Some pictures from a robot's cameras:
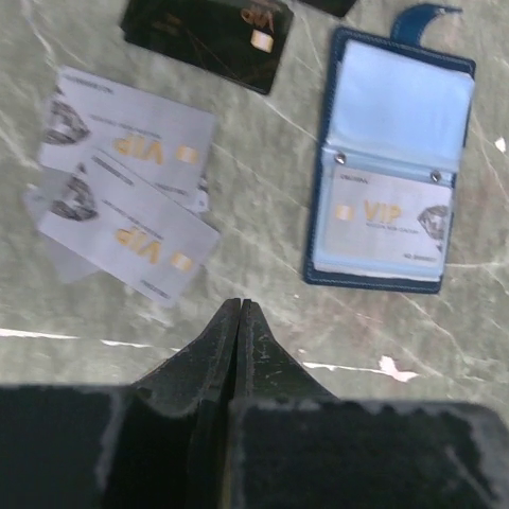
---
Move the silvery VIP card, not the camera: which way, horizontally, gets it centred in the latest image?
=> right
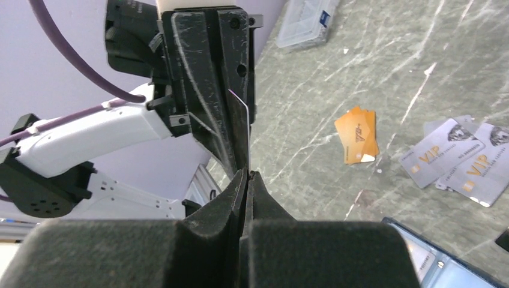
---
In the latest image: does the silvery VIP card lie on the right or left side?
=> right
